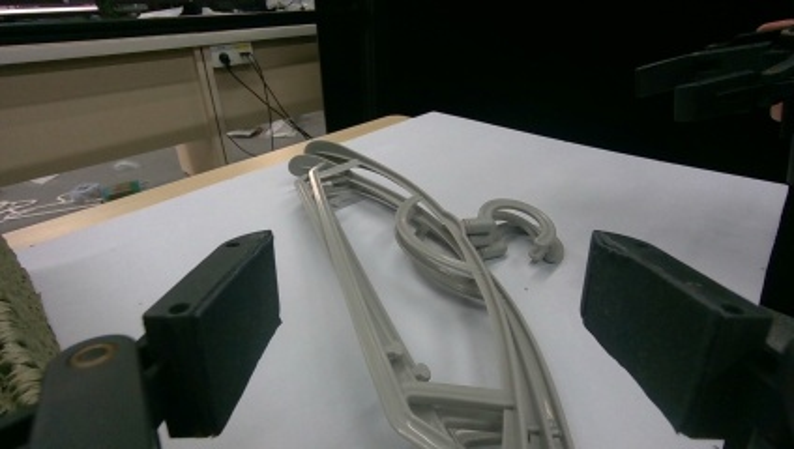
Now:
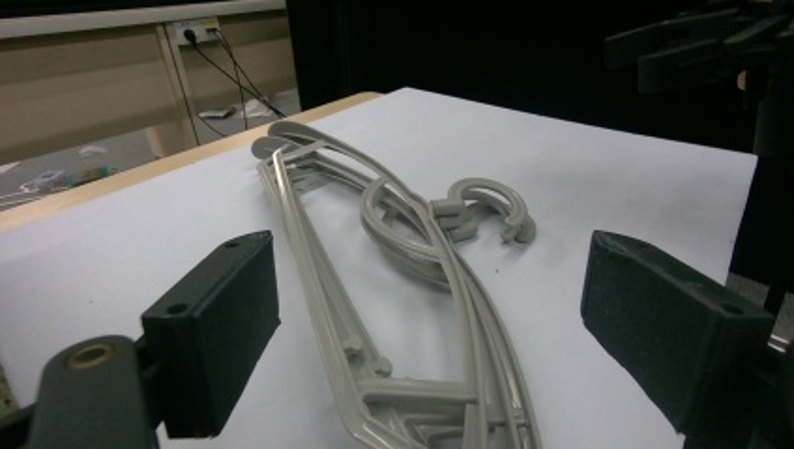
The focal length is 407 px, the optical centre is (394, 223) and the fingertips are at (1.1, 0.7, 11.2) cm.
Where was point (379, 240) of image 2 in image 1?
[413, 255]
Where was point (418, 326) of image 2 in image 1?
[451, 338]
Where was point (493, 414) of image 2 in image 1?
[529, 422]
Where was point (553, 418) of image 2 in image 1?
[586, 431]
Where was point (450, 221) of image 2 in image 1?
[480, 240]
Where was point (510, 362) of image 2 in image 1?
[542, 375]
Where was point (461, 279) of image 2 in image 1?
[495, 293]
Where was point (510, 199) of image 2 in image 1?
[538, 220]
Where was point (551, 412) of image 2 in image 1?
[584, 426]
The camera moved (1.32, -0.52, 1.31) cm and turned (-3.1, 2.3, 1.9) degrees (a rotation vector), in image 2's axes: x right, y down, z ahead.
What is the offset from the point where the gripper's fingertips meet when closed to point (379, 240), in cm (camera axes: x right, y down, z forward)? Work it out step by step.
Same point in image 1: (413, 255)
Lens distortion: small
Corrected for the turn = (413, 255) rotated by (3.1, -2.3, -1.9) degrees = (397, 233)
Shift in x = 397 - 379 = 18 px
Pixels from centre = 397 - 394 = 3 px
Depth = (focal length * move right - pixels from centre * move ahead) / shift = (407 * 1.32 - 3 * 1.31) / 18 = (537.24 - 3.93) / 18 = 533.31 / 18 = 29.6 cm
Right of the camera = (x - centre x) * depth / focal length = (379 - 394) * 29.6 / 407 = -1.1 cm
Down from the camera = (y - centre y) * depth / focal length = (240 - 223) * 29.6 / 407 = 1.2 cm
Offset = (right, down, depth) - fingertips = (-1.1, 1.2, 29.6) - (1.1, 0.7, 11.2) = (-2.2, 0.5, 18.4) cm
Between the fingers? no
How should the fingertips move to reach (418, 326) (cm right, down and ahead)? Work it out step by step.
Same point in image 1: (451, 338)
Lens distortion: small
Corrected for the turn = (451, 338) rotated by (3.1, -2.3, -1.9) degrees = (437, 312)
Shift in x = 437 - 418 = 19 px
Pixels from centre = 437 - 394 = 43 px
Depth = (focal length * move right - pixels from centre * move ahead) / shift = (407 * 1.32 - 43 * 1.31) / 19 = (537.24 - 56.33) / 19 = 480.91 / 19 = 25.3 cm
Right of the camera = (x - centre x) * depth / focal length = (418 - 394) * 25.3 / 407 = 1.5 cm
Down from the camera = (y - centre y) * depth / focal length = (326 - 223) * 25.3 / 407 = 6.4 cm
Offset = (right, down, depth) - fingertips = (1.5, 6.4, 25.3) - (1.1, 0.7, 11.2) = (0.4, 5.7, 14.1) cm
Between the fingers? no
